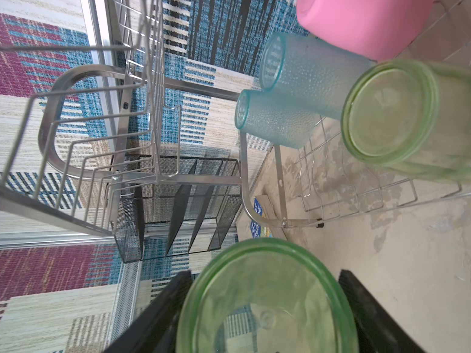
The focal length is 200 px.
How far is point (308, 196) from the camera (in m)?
0.424
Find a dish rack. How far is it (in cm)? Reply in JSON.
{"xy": [338, 188], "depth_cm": 34.8}
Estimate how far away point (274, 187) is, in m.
0.568
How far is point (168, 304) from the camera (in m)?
0.067
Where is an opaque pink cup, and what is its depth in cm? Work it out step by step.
Location: (370, 22)
Opposite edges: (301, 25), (423, 25)
Apparent span = 423 - 301 = 122 px
Real span ≈ 11.1 cm
Distance from the camera = focal length × real span / apparent span = 200 × 11.1 / 122 = 18.2 cm
